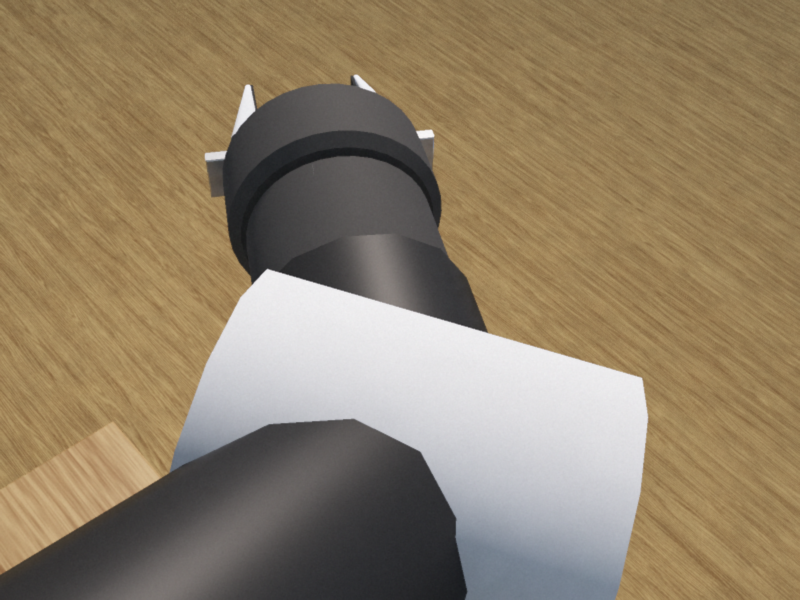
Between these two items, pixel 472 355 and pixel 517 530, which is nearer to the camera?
pixel 517 530

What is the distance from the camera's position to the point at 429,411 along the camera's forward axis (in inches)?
8.86

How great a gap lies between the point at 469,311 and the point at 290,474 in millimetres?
105

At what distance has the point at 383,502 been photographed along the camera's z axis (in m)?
0.20

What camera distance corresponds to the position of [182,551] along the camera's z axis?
0.17 metres

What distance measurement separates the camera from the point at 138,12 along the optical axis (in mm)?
2451

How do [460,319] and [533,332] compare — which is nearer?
[460,319]

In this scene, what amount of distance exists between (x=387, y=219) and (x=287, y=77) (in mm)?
2137

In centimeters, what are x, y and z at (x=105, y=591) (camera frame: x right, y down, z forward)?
(-5.1, 5.0, 15.8)

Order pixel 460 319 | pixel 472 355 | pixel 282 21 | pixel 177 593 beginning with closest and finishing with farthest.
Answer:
pixel 177 593
pixel 472 355
pixel 460 319
pixel 282 21

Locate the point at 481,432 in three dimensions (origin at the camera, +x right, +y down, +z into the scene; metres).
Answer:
(0.020, 0.032, 0.223)

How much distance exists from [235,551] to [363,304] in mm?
95

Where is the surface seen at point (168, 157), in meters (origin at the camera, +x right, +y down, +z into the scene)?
(-0.528, -0.325, 2.094)

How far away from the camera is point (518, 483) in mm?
218

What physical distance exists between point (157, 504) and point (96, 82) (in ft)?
7.34

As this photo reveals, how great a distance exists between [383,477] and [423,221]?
0.13 metres

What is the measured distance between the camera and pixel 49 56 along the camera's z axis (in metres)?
2.28

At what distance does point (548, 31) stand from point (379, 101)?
2.45m

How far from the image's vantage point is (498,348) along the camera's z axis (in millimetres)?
249

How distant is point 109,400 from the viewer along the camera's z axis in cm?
165.2

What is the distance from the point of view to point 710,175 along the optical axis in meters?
2.31

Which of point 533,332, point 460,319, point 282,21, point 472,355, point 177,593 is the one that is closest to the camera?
point 177,593

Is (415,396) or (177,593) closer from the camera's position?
(177,593)
